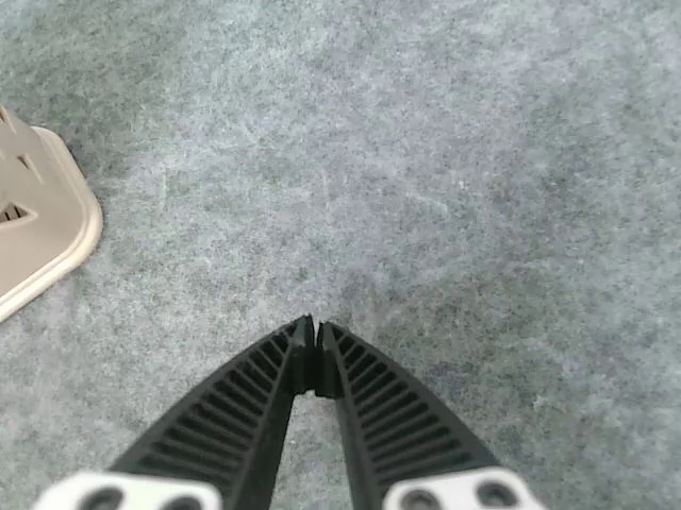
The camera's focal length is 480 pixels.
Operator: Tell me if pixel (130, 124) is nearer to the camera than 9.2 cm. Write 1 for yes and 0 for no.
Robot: 0
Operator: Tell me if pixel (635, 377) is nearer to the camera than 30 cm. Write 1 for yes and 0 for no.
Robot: 1
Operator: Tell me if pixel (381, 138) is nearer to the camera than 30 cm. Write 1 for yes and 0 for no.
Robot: 1
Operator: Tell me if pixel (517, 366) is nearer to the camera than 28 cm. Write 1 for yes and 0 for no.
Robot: 1
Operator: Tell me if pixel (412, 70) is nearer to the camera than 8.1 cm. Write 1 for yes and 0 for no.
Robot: 0
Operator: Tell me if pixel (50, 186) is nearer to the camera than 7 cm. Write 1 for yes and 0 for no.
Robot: 0
